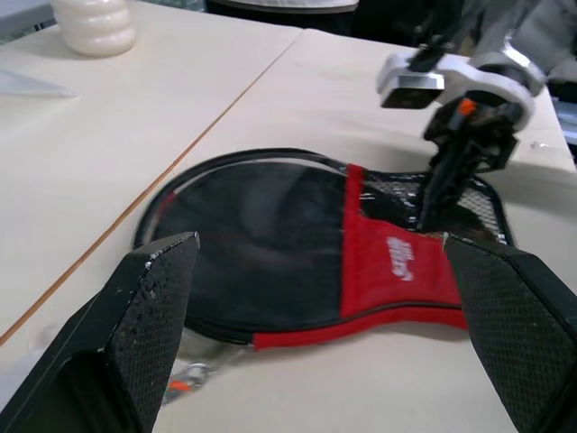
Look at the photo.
What's the range from the camera to point (x=169, y=159)?
=> Roughly 34.1 centimeters.
Find the real distance, not the image one, between point (x=365, y=281) and point (x=302, y=308).
=> Roughly 4.5 centimeters.
Which has the larger depth value, point (x=169, y=282) or point (x=302, y=308)?
=> Point (x=302, y=308).
Work out whether point (x=365, y=281) or point (x=386, y=222) is the more distant one.
=> Point (x=386, y=222).
What's the 3D distance point (x=386, y=222) to point (x=169, y=159)?
=> Roughly 21.0 centimeters.
Point (x=314, y=228) — depth?
=> Roughly 26.6 centimeters.
Estimate, in the real 3D scene, the distance from point (x=331, y=211) to point (x=314, y=228).
=> Roughly 2.3 centimeters.
Compute the depth of point (x=331, y=211) in camera coordinates.
=> Roughly 27.8 centimeters.
